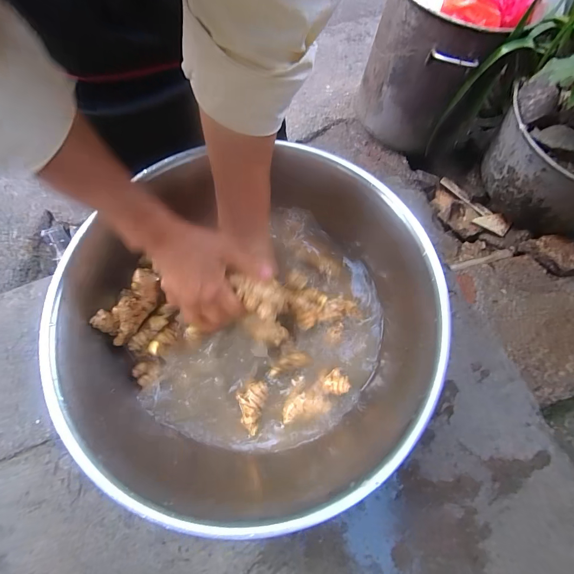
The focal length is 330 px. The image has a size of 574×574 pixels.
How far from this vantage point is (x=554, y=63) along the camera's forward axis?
59.8 cm

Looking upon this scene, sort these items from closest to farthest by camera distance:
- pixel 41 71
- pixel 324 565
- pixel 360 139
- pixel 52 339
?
pixel 41 71, pixel 52 339, pixel 324 565, pixel 360 139

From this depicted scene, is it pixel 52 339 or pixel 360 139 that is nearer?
pixel 52 339

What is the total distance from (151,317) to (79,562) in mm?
279

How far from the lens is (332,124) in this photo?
104.4 centimetres

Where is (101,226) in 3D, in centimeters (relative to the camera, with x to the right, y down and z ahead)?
(-20.9, -6.9, 36.6)

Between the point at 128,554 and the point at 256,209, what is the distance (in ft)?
1.35

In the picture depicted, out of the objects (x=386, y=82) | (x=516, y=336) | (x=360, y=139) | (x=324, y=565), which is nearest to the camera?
(x=324, y=565)

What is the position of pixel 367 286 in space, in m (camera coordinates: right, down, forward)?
(0.108, 0.000, 0.434)

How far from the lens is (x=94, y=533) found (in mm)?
372

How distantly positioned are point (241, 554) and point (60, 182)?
1.354ft

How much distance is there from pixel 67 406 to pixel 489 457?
45.3cm

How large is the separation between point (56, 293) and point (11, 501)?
0.27m

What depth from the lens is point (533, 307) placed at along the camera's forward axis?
2.376 ft

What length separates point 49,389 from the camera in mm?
291

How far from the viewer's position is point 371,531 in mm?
356

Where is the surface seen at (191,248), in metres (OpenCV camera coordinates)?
(-0.095, -0.039, 0.324)

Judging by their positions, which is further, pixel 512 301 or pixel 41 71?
pixel 512 301

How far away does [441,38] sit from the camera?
0.70m

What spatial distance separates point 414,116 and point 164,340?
2.881 ft

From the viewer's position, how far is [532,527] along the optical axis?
348 millimetres

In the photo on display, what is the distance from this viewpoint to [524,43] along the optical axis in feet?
2.25

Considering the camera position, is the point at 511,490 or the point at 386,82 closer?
the point at 511,490
